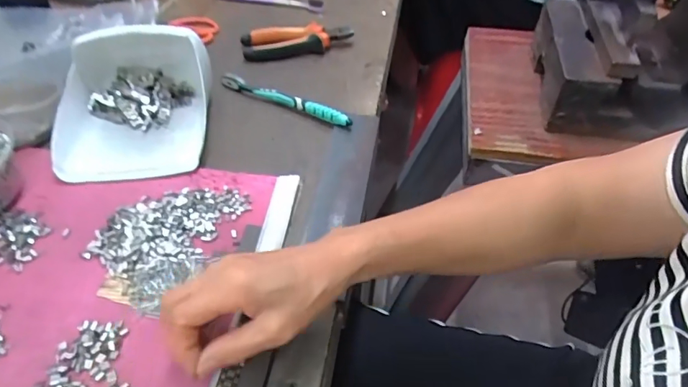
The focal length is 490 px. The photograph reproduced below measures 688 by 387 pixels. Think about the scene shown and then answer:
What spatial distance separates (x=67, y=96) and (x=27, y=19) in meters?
0.250

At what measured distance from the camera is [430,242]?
368 millimetres

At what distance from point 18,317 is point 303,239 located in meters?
0.240

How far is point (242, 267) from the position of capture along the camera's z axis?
321 millimetres

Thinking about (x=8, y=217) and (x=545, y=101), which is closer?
(x=8, y=217)

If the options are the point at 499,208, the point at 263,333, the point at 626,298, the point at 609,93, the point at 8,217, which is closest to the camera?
the point at 263,333

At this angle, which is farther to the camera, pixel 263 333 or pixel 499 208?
pixel 499 208

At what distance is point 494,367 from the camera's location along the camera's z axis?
51.1cm

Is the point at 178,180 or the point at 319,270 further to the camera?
the point at 178,180

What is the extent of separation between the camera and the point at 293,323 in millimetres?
323

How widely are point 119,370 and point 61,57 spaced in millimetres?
385

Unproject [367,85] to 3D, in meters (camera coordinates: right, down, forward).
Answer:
(0.030, -0.140, 0.630)

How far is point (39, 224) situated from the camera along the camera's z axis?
1.485ft

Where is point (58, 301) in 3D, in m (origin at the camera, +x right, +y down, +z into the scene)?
(-0.235, 0.089, 0.401)

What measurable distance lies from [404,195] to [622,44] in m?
0.525

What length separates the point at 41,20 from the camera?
69.2 centimetres

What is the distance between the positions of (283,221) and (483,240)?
18.3cm

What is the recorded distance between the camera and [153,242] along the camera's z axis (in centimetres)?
43.3

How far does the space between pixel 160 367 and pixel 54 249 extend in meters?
0.169

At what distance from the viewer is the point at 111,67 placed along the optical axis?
596mm

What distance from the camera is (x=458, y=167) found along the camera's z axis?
1003mm

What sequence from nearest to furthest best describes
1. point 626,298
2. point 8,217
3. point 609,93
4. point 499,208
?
point 499,208 < point 8,217 < point 609,93 < point 626,298

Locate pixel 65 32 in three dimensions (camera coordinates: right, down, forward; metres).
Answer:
(-0.385, -0.224, 0.676)
